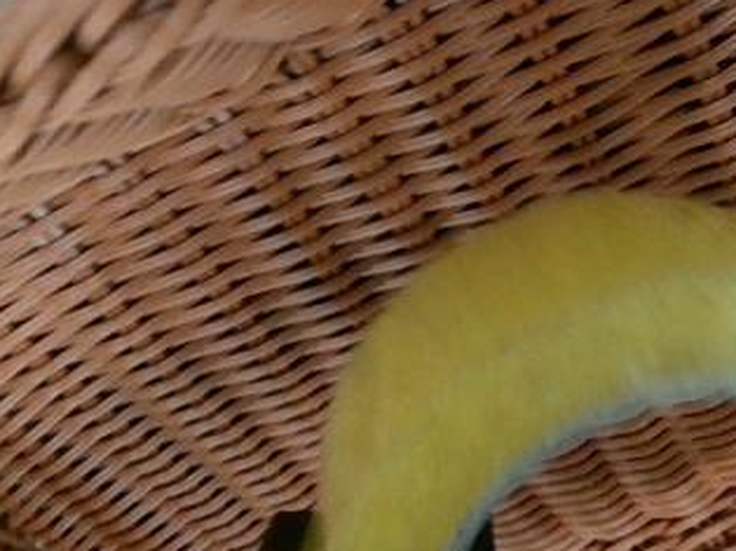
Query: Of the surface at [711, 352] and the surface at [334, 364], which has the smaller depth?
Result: the surface at [711, 352]
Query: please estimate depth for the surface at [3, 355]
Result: approximately 211 millimetres
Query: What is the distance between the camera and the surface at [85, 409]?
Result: approximately 221 millimetres
